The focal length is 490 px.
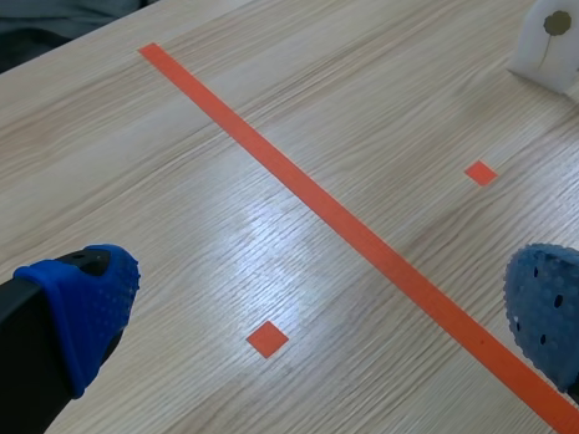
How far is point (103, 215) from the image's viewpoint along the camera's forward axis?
1.248 feet

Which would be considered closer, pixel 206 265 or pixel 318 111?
pixel 206 265

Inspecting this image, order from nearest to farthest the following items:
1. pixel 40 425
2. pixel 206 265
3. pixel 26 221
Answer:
pixel 40 425 < pixel 206 265 < pixel 26 221

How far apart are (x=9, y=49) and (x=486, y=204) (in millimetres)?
663

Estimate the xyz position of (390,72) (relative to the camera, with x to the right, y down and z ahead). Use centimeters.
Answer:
(9.4, -13.5, 46.6)

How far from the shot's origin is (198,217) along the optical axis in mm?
375

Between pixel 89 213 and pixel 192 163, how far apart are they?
91mm

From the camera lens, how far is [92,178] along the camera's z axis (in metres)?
0.40

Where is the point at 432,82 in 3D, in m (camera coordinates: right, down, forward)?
(0.131, -0.123, 0.456)

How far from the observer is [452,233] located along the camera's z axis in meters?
0.36

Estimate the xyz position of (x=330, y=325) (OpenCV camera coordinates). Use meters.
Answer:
(0.027, 0.071, 0.318)

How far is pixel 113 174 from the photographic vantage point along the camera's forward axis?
0.41m

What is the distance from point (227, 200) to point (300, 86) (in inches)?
5.70

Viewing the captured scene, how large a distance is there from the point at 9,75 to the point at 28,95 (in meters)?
0.04

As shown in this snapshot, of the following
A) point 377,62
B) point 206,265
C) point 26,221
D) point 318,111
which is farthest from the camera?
point 377,62

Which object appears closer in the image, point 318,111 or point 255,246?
point 255,246

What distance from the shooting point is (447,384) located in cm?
29.1

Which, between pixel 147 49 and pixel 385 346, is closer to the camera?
pixel 385 346

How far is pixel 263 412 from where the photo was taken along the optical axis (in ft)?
0.94

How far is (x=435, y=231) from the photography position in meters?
0.36

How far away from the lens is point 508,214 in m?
0.37

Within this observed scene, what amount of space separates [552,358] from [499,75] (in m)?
0.42

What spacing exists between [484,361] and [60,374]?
0.27 metres
